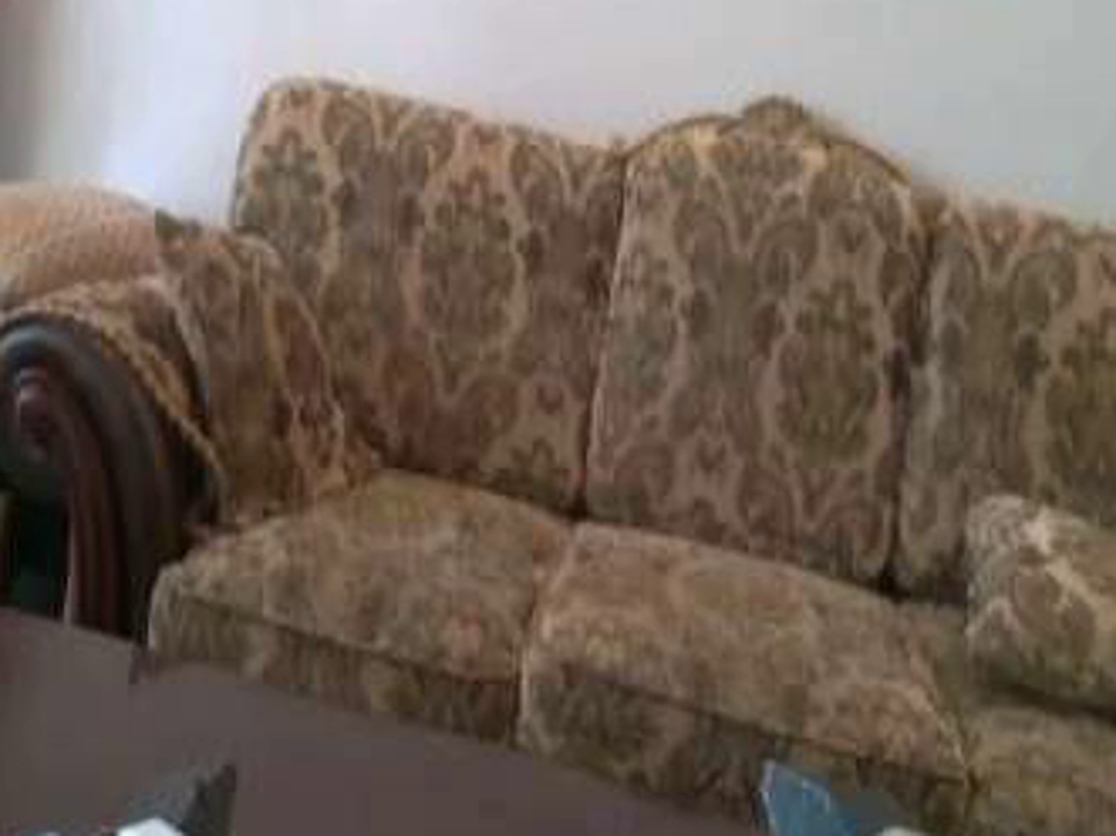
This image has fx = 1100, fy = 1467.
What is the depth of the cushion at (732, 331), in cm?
190.0
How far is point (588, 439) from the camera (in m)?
2.016
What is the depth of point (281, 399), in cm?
174.9
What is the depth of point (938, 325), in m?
1.897
